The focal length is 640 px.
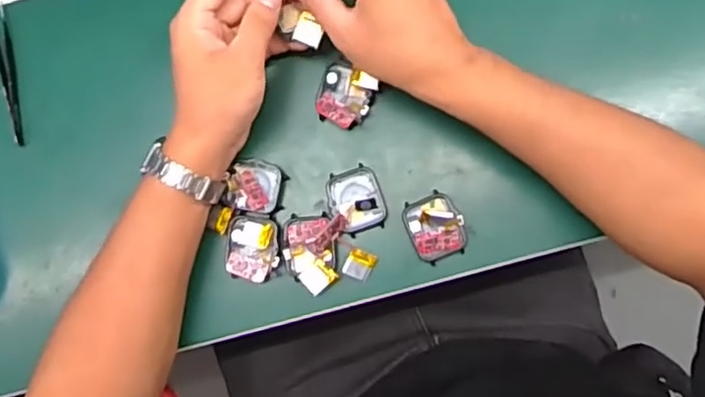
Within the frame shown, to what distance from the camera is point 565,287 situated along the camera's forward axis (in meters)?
0.655

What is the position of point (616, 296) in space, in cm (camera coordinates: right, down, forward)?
(46.6, 17.3, 112.1)

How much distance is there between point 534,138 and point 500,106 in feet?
0.096

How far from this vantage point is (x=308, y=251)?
0.457 m

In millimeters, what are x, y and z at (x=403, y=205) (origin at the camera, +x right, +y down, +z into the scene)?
(37, 5, 463)

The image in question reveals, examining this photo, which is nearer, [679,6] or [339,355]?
[679,6]

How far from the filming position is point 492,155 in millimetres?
457

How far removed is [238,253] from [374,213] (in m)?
0.103

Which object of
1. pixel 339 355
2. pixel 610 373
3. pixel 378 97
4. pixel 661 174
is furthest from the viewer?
pixel 339 355

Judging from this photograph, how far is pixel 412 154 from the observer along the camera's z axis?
0.465m

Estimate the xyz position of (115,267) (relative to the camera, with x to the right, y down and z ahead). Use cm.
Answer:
(-15.3, 4.5, 41.2)

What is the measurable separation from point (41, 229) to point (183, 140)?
0.150 meters

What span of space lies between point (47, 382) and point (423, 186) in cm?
28.2

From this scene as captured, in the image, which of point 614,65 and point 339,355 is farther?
point 339,355

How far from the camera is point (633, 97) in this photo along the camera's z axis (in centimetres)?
47.3

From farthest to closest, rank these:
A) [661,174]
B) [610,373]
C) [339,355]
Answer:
[339,355] → [610,373] → [661,174]

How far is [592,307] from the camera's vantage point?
663 mm

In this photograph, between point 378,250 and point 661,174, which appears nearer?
point 661,174

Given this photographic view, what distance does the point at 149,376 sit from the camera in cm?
42.7

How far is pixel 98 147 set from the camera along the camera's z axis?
0.485 meters

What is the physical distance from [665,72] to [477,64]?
172 mm

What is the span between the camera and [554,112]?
39.2cm

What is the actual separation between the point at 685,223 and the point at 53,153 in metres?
0.444
